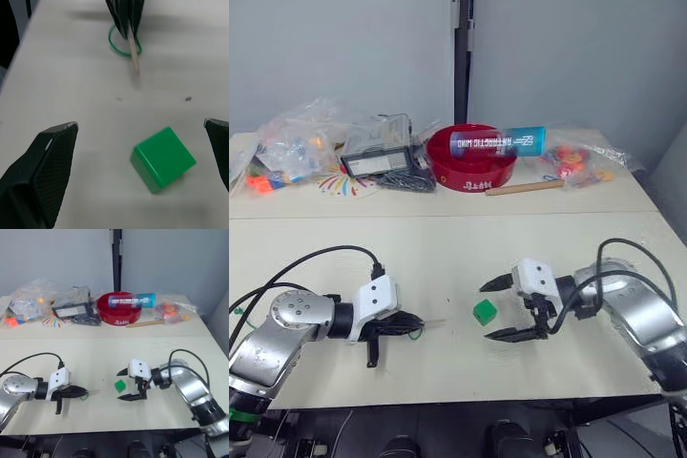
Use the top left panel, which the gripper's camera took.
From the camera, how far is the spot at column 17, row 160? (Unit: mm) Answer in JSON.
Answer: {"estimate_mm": 67}
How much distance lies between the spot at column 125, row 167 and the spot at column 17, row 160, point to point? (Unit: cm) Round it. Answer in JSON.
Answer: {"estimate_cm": 8}
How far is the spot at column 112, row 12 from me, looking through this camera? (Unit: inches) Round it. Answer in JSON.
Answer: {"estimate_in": 6}
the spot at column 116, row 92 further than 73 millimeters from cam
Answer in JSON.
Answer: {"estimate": true}
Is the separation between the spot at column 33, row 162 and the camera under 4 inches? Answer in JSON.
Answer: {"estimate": true}
